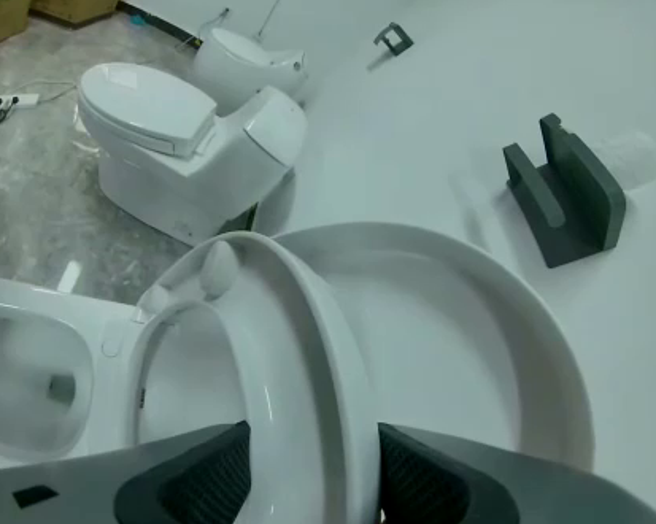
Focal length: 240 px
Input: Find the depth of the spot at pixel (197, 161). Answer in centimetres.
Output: Approximately 67.2 centimetres.
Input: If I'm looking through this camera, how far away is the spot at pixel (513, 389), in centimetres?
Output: That's 10.1 centimetres.
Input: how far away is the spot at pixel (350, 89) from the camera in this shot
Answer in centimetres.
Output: The spot at pixel (350, 89) sits about 106.0 centimetres away.
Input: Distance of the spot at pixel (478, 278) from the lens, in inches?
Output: About 4.9 inches from the camera.
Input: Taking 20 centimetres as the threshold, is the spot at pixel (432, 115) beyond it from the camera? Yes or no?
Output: Yes
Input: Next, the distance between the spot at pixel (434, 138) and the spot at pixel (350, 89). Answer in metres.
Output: 0.784 metres or so.
